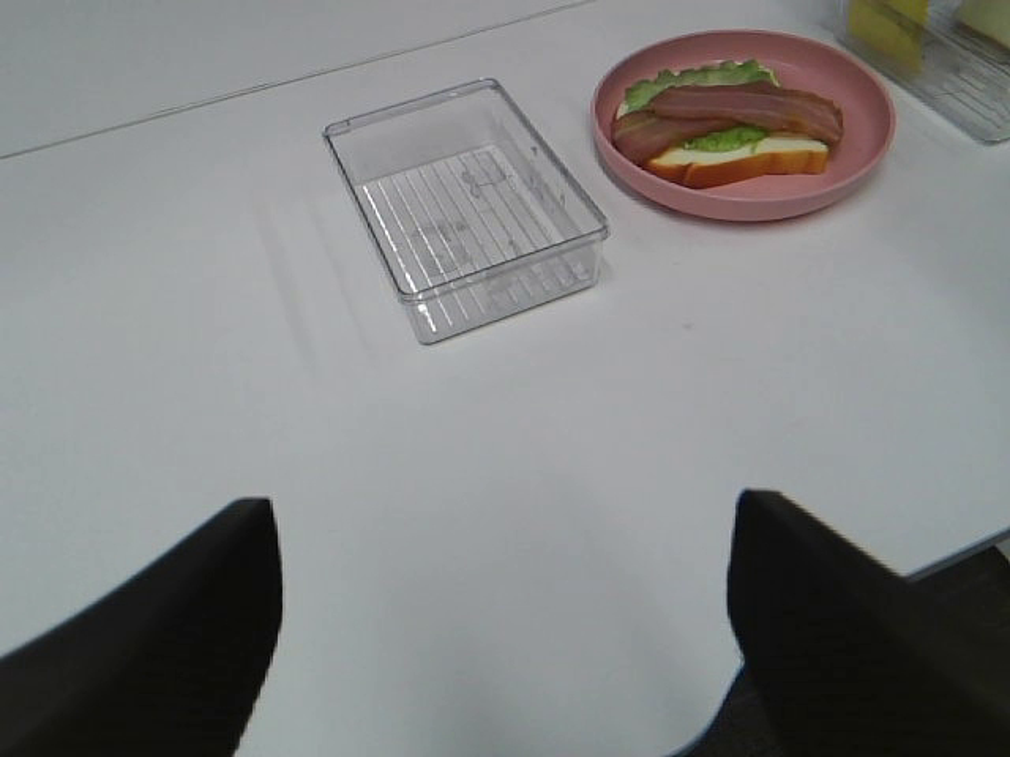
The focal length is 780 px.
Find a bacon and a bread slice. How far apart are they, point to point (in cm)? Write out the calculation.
Bacon: pixel (759, 103), depth: about 55.3 cm
Bread slice: pixel (780, 153), depth: about 53.7 cm
Gap in the image plane: about 4.1 cm
Depth gap = 55.3 - 53.7 = 1.6 cm
Distance = sqrt(gap in the image plane^2 + depth gap^2) = sqrt(4.1^2 + 1.6^2) = 4.4 cm
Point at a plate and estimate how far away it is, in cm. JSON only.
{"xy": [811, 67], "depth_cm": 60.2}
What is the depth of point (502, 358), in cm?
46.4
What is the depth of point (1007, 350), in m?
0.444
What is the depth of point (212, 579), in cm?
9.4
